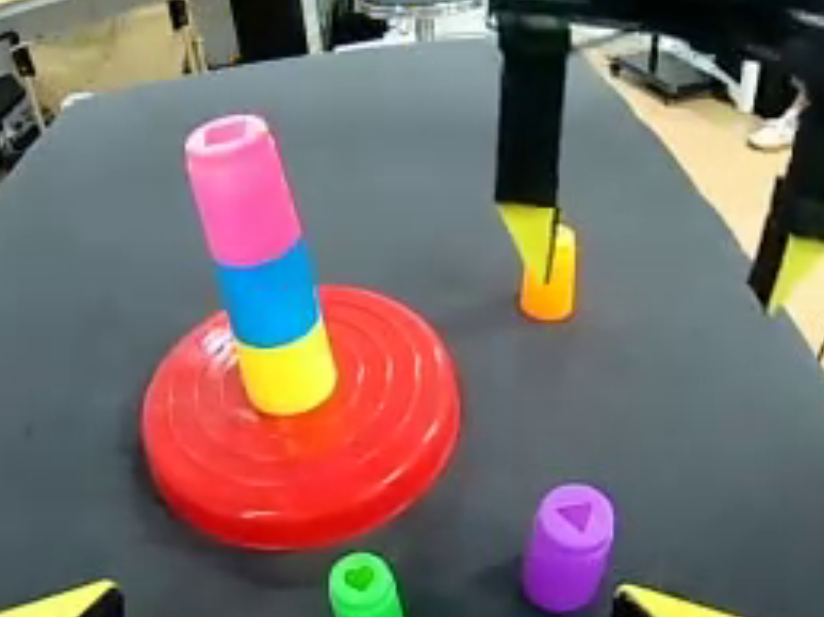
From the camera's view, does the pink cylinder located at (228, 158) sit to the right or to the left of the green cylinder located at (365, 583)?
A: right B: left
B

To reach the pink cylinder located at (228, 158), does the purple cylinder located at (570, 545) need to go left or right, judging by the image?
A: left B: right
A

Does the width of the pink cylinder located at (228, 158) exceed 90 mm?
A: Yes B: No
B

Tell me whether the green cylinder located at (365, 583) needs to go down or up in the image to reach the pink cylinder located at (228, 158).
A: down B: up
B

